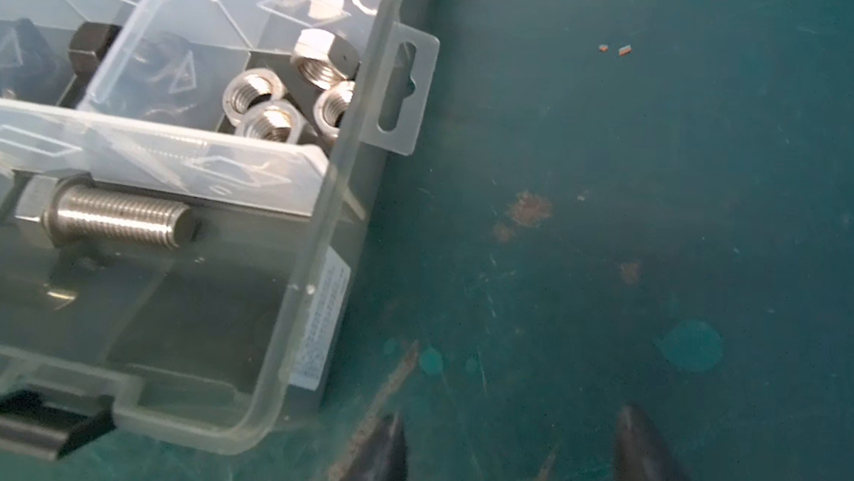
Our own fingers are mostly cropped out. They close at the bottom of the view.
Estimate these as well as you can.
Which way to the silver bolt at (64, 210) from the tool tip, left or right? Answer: left
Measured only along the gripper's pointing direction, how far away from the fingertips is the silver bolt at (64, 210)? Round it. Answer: ~9 centimetres
